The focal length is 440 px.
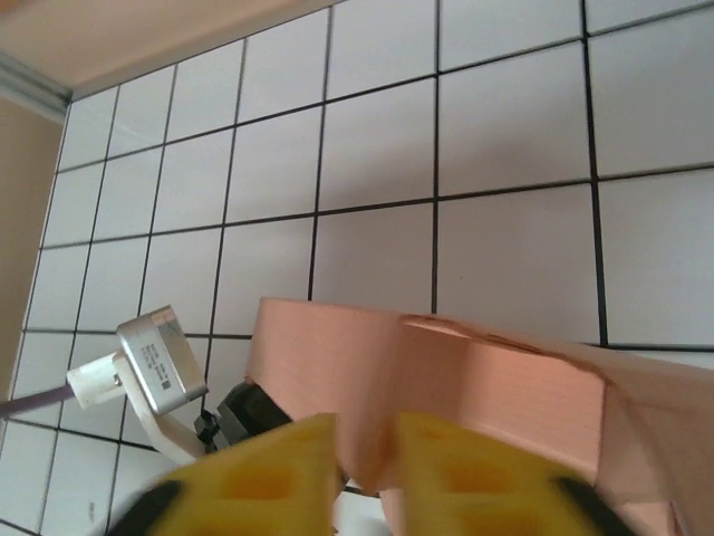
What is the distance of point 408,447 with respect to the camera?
74 millimetres

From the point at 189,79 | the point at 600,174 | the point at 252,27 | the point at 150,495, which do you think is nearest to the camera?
the point at 150,495

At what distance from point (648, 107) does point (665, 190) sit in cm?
5.3

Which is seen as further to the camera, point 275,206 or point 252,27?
point 252,27

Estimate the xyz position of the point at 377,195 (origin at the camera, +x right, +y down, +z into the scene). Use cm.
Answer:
(1.6, -5.8, 33.4)

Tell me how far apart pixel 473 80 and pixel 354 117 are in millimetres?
97

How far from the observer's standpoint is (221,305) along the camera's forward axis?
384mm

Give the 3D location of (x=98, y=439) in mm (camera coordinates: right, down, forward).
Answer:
(-250, 161, 423)

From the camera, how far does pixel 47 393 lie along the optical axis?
0.649 ft

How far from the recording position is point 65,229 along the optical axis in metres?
0.522

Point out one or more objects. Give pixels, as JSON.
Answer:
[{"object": "paper box", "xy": [445, 380]}]

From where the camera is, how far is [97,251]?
0.483 m

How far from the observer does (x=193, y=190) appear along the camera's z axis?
16.98 inches

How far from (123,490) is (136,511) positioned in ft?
1.362

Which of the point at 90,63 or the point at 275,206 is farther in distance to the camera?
the point at 90,63

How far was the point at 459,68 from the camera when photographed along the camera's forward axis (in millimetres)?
326

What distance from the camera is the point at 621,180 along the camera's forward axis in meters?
0.260

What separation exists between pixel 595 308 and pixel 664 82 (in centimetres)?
14.2
